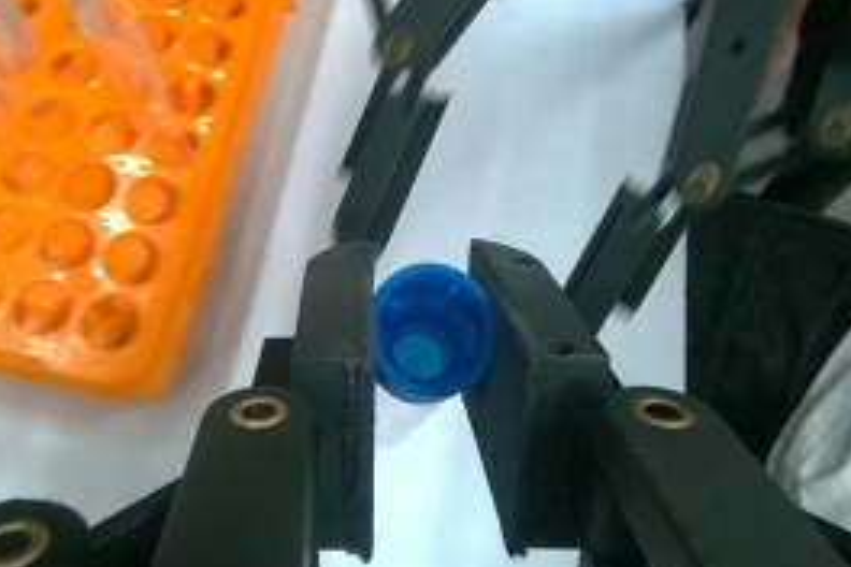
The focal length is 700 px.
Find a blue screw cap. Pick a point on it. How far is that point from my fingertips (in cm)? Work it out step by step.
Where the fingertips would meet: at (414, 301), depth ≈ 11.4 cm
Blue screw cap: at (436, 336), depth ≈ 10.0 cm
Forward = object depth − fingertip depth = 10.0 − 11.4 = -1.4 cm
Right of the fingertips ≈ 0.2 cm
Down from the fingertips ≈ 0.4 cm
Straight-line distance = √(forward² + right² + down²) = √((-1.4)² + 0.2² + 0.4²) = 1.5 cm
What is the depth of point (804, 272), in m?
0.42
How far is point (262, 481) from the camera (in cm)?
6.3
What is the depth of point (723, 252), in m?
0.42
